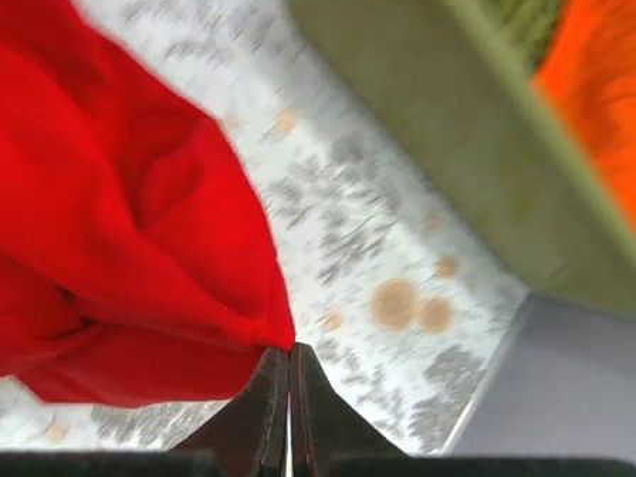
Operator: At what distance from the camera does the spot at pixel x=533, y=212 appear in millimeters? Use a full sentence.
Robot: The estimated depth of the spot at pixel x=533, y=212 from the camera is 334mm.
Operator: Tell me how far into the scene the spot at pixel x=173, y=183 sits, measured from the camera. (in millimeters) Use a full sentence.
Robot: From where the picture was taken, the spot at pixel x=173, y=183 is about 223mm away.
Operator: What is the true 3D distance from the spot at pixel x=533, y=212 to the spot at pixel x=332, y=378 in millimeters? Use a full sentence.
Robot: The real-world distance between the spot at pixel x=533, y=212 and the spot at pixel x=332, y=378 is approximately 178mm.
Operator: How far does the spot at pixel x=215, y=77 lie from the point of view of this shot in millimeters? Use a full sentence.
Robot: From the lens, the spot at pixel x=215, y=77 is about 355mm away.
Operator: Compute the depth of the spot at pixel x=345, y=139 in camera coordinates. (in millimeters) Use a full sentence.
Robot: The estimated depth of the spot at pixel x=345, y=139 from the camera is 397mm.
